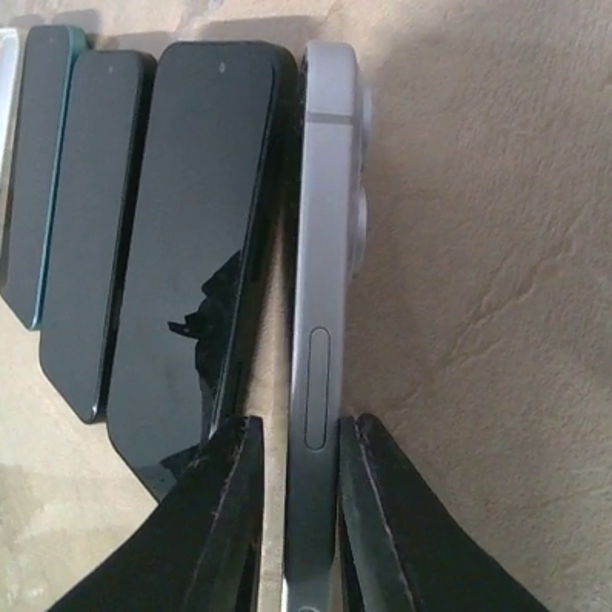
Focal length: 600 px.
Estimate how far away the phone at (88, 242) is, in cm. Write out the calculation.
Real size ≈ 14.5 cm
Opposite edges: (66, 401), (116, 51)
Size in pixels = sqrt((116 - 66)^2 + (401 - 51)^2) = 354 px
Distance from the camera = focal length * real size / size in pixels = 600 * 14.5 / 354 = 24.6 cm
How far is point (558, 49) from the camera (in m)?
0.111
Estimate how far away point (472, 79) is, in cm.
12.4
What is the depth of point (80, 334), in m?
0.243
